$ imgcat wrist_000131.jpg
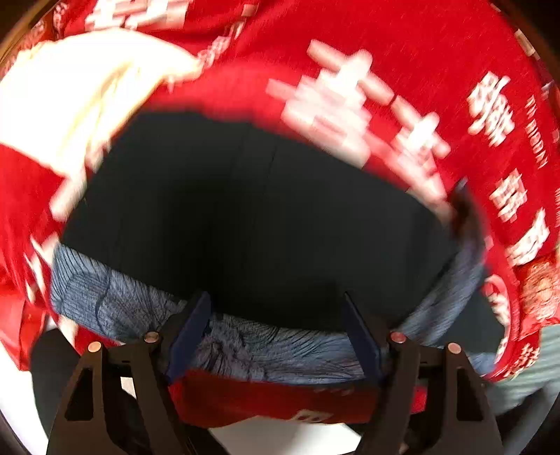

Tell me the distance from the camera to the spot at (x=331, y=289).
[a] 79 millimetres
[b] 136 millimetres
[b] 136 millimetres
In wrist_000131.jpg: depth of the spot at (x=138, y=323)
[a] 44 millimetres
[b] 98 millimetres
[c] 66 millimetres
[b] 98 millimetres
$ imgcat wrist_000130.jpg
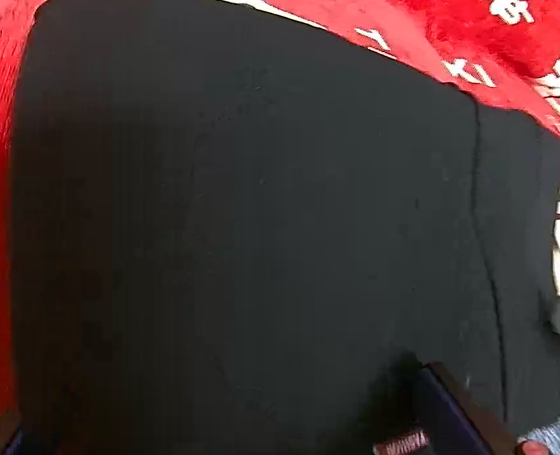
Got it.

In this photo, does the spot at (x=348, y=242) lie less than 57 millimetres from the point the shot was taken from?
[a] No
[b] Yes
[a] No
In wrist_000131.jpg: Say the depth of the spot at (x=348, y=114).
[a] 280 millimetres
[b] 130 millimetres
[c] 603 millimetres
[a] 280 millimetres
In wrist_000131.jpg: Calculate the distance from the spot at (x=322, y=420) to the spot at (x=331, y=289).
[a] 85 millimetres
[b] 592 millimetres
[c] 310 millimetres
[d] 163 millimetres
[d] 163 millimetres
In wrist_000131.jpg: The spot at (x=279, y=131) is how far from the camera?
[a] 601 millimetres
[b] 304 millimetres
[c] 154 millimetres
[c] 154 millimetres
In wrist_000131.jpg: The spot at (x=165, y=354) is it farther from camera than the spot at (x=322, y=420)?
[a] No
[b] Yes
[a] No
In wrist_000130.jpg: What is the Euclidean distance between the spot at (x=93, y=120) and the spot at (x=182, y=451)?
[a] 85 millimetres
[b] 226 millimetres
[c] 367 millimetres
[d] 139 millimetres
[a] 85 millimetres
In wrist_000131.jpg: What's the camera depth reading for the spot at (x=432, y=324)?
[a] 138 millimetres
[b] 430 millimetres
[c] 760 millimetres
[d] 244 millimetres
[a] 138 millimetres
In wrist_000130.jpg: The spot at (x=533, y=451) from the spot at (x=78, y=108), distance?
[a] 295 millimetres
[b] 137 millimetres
[b] 137 millimetres
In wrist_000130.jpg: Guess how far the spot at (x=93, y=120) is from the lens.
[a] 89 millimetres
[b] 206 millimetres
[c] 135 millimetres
[a] 89 millimetres
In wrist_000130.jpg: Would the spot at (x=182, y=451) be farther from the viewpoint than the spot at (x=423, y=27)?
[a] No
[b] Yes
[a] No
